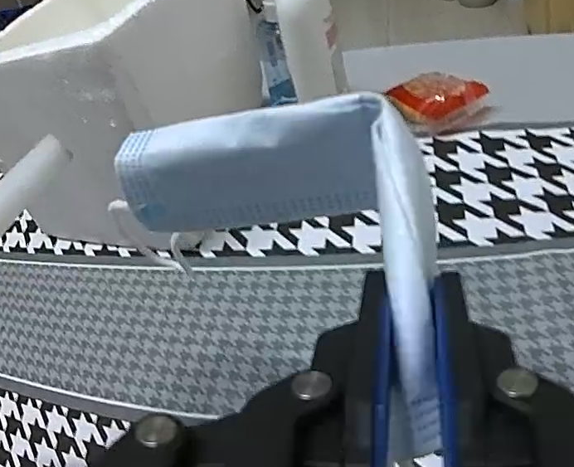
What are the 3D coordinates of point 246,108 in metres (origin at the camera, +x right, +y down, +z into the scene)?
(-0.035, -0.101, 0.410)

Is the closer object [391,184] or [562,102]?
[391,184]

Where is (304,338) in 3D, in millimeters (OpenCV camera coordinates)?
(8, 58, 279)

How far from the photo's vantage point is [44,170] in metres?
0.179

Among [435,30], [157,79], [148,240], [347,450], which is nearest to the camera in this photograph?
[347,450]

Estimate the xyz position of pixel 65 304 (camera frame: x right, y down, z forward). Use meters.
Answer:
(-0.164, 0.055, 0.348)

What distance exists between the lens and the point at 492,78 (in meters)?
0.411

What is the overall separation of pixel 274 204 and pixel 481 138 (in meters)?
0.260

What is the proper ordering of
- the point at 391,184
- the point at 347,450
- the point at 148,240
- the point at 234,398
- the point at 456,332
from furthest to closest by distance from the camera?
the point at 148,240 → the point at 234,398 → the point at 391,184 → the point at 456,332 → the point at 347,450

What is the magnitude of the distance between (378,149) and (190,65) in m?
0.235

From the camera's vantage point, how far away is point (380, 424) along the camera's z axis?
0.076m

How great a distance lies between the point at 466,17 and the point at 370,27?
47.8 centimetres

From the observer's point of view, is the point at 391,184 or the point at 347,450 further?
the point at 391,184

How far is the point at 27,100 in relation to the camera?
0.951ft

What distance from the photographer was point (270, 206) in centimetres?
15.3

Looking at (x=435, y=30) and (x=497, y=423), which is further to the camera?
(x=435, y=30)

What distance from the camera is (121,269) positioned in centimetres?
35.9

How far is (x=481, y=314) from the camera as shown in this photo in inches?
10.12

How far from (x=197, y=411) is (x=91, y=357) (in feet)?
0.294

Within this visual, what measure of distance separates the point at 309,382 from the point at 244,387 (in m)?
0.191

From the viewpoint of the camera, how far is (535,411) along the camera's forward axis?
0.071m

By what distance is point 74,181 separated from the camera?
33.4 cm

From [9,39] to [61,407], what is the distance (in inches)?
10.46
